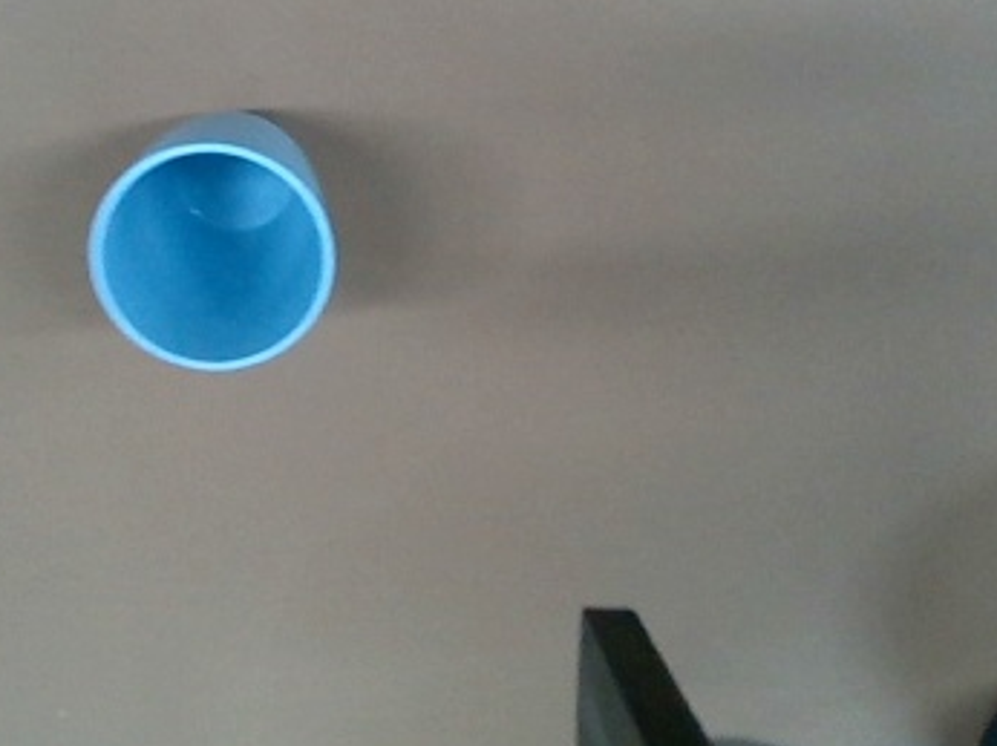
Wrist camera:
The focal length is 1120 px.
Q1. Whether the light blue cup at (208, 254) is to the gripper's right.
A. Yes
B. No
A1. B

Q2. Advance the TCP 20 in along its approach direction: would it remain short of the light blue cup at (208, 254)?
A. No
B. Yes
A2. A

